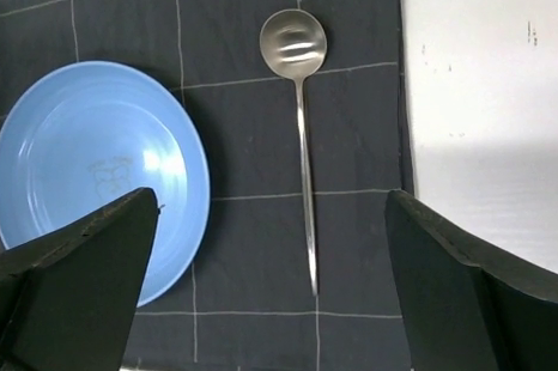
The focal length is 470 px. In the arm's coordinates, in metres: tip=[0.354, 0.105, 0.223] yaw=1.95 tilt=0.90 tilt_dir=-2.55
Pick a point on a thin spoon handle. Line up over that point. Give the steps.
Thin spoon handle: at (298, 83)
Where the gripper would land: (353, 166)
Gap right in the image ~ -0.040 m
Gap up in the image ~ 0.061 m
Image right, in the arm's axes = (cos(yaw), sin(yaw)) = (cos(1.95), sin(1.95)) = (-0.370, 0.929)
Image up, in the arm's axes = (-sin(yaw), cos(yaw)) = (-0.929, -0.370)
Move = gap right * image right + gap up * image up = -0.040 * (-0.370, 0.929) + 0.061 * (-0.929, -0.370) = (-0.042, -0.060) m
Target = tip + move = (0.354, 0.105) + (-0.042, -0.060) = (0.312, 0.045) m
Length of the move = sqrt((-0.042)**2 + (-0.060)**2) = 0.073 m
Lined up before moving (within 0.02 m)? 0.073 >= 0.02, so no
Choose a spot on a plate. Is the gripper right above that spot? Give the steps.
Plate: at (97, 132)
Where the gripper would land: (353, 166)
Gap right in the image ~ -0.213 m
Gap up in the image ~ 0.025 m
Image right, in the arm's axes = (cos(yaw), sin(yaw)) = (cos(1.95), sin(1.95)) = (-0.370, 0.929)
Image up, in the arm's axes = (-sin(yaw), cos(yaw)) = (-0.929, -0.370)
Move = gap right * image right + gap up * image up = -0.213 * (-0.370, 0.929) + 0.025 * (-0.929, -0.370) = (0.056, -0.207) m
Target = tip + move = (0.354, 0.105) + (0.056, -0.207) = (0.410, -0.102) m
Length of the move = sqrt(0.056**2 + (-0.207)**2) = 0.214 m
Lined up (within 0.02 m)? 0.214 >= 0.02, so no
